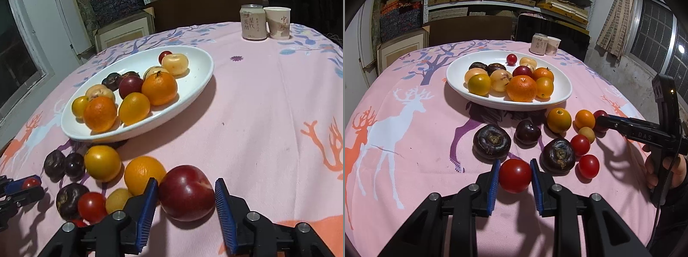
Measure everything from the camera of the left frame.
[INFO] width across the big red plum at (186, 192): 3.8 cm
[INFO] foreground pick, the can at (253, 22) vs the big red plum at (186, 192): the big red plum
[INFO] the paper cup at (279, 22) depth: 31.3 cm
